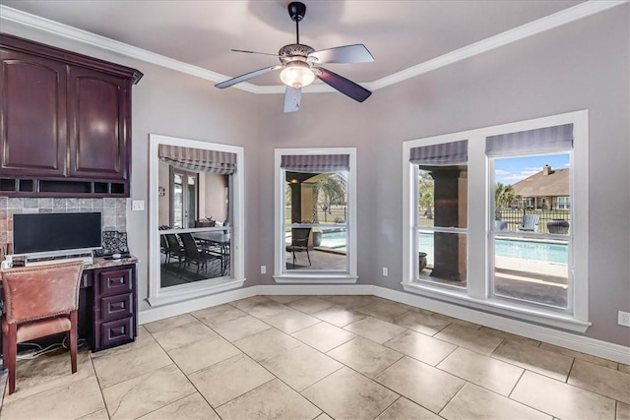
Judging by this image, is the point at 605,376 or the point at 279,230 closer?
the point at 605,376

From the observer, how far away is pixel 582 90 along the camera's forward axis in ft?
9.36

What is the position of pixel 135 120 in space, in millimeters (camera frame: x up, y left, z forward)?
(1023, 2052, 3549)

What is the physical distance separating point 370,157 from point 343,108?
83 centimetres

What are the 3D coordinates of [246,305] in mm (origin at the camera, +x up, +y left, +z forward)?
(-1298, 930, 4223)

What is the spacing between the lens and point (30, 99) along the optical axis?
2693 mm

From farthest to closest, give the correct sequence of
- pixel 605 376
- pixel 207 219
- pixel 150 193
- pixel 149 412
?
pixel 207 219, pixel 150 193, pixel 605 376, pixel 149 412

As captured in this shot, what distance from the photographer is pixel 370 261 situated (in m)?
4.63

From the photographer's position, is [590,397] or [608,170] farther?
[608,170]

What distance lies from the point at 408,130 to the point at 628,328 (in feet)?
9.70

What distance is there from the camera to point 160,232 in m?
3.85

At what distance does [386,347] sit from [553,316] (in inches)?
65.4

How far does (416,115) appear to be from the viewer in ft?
13.4

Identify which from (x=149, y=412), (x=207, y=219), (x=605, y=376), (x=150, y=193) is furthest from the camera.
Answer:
(x=207, y=219)

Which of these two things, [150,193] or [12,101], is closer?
[12,101]

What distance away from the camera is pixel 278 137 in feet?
15.2

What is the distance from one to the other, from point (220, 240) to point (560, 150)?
4167 mm

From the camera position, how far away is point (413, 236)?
4230 millimetres

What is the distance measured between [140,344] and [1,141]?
2.15 meters

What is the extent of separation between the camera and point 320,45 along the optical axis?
3.48m

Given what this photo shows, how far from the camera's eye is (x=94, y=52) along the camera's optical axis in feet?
10.8

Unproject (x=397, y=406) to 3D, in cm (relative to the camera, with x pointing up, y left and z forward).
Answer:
(-136, -57, 214)

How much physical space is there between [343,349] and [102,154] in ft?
9.90
